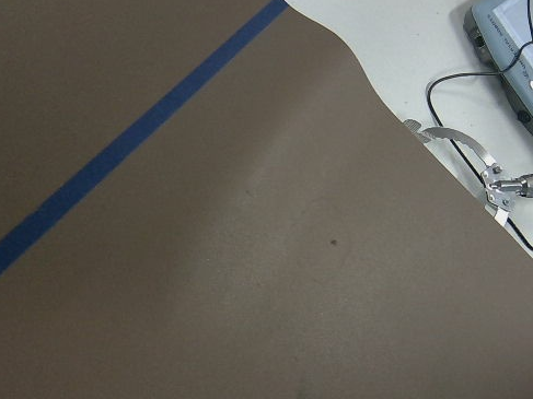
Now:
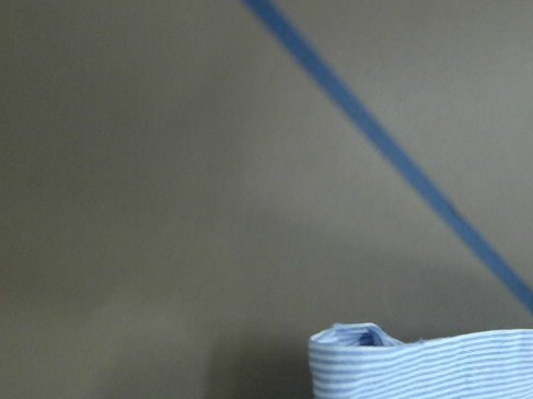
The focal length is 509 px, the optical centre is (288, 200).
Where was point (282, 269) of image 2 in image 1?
out of view
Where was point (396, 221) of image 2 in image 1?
out of view
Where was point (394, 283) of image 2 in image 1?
out of view
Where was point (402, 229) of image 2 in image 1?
out of view
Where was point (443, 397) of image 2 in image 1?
out of view
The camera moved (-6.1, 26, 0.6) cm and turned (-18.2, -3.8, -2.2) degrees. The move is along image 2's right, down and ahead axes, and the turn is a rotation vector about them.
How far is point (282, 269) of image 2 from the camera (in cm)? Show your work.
Match in image 1: out of view, so can't triangulate
Depth by eye ≈ 21.3 cm
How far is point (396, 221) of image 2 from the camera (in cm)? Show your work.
Match in image 1: out of view, so can't triangulate
Depth by eye ≈ 23.7 cm
